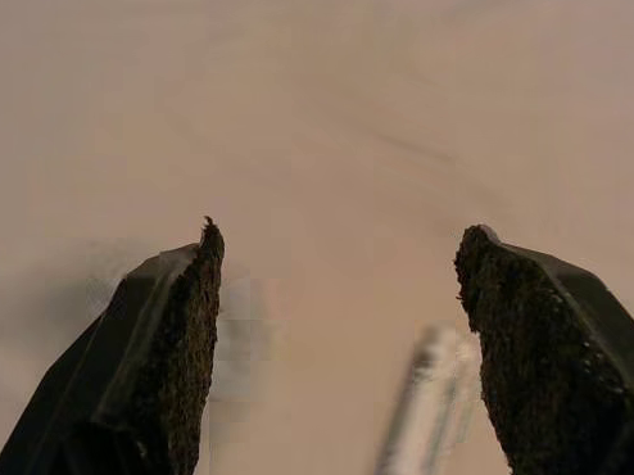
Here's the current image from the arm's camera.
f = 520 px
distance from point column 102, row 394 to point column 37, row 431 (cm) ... 0.8
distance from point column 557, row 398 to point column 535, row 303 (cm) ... 1.4
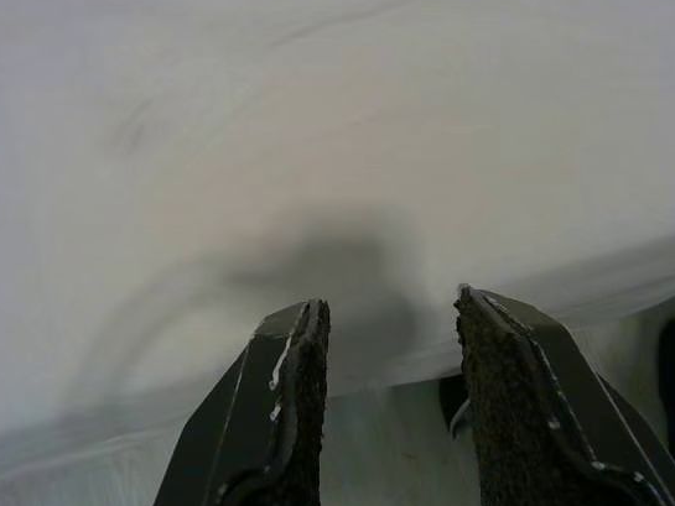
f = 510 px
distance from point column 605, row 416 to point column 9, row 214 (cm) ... 22.3
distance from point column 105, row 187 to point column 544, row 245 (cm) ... 16.8
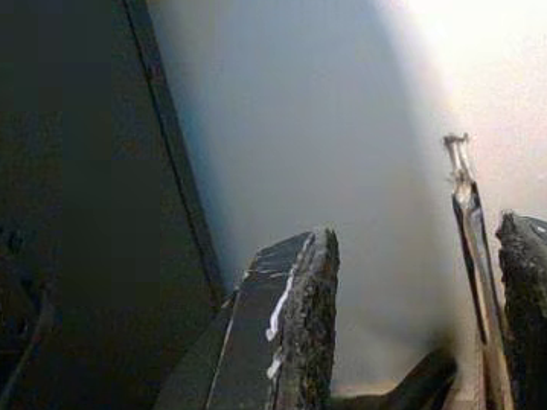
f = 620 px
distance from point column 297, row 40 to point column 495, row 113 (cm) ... 17.9
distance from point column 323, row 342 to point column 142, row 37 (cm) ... 44.4
